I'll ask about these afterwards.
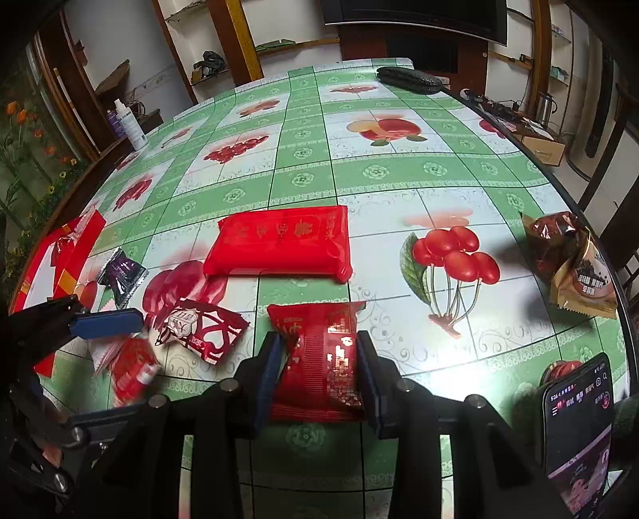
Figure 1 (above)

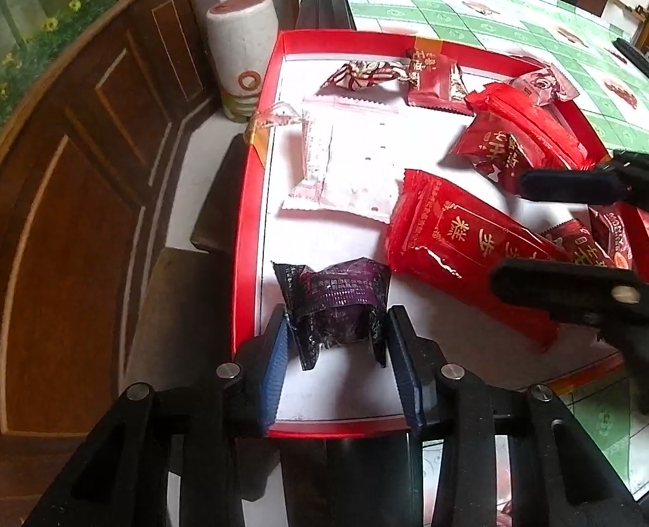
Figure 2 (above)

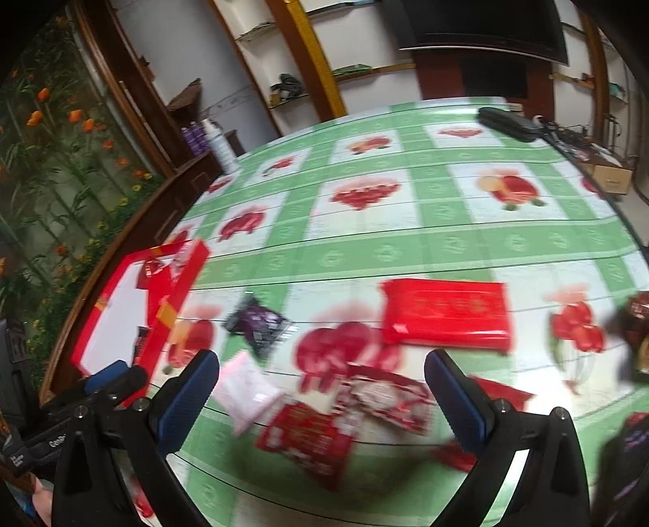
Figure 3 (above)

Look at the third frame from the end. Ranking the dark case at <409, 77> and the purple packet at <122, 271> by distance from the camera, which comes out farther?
The dark case
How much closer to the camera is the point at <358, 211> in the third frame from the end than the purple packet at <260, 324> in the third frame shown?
3.5 cm
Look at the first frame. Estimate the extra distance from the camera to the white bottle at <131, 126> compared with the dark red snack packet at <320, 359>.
32.3 cm
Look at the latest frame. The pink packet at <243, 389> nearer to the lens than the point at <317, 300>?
Yes
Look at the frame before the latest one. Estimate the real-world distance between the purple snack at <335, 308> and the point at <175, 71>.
133.2 cm
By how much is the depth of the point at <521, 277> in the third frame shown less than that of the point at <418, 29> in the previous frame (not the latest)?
10.3 cm
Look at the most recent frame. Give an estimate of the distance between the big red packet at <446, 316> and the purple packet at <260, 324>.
15.5 cm
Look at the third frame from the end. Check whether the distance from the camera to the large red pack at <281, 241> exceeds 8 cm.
Yes
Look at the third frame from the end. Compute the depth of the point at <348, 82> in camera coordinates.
41.1 cm
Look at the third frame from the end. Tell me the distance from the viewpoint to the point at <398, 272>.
14.8 cm
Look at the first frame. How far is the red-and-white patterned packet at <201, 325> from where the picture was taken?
12.4 cm
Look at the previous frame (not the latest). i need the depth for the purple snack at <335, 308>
10.7 cm
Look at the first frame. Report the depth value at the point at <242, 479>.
9.5 cm
